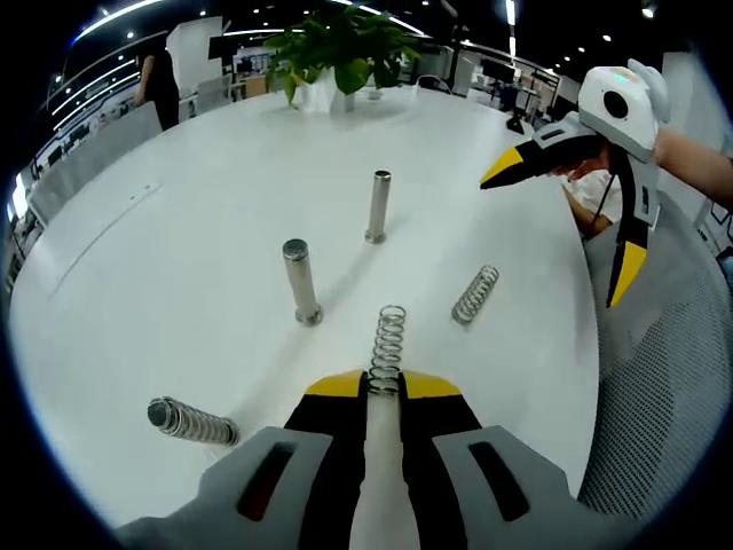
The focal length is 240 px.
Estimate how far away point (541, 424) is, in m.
0.105
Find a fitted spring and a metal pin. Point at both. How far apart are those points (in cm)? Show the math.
Fitted spring: at (391, 325), depth ≈ 14.9 cm
Metal pin: at (309, 314), depth ≈ 14.0 cm
Difference in the image plane ≈ 5.0 cm
Depth difference = 14.9 - 14.0 = 0.9 cm
Straight-line distance = sqrt(difference in the image plane^2 + depth difference^2) = sqrt(5.0^2 + 0.9^2) = 5.1 cm
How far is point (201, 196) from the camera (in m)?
0.232
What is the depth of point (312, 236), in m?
0.198
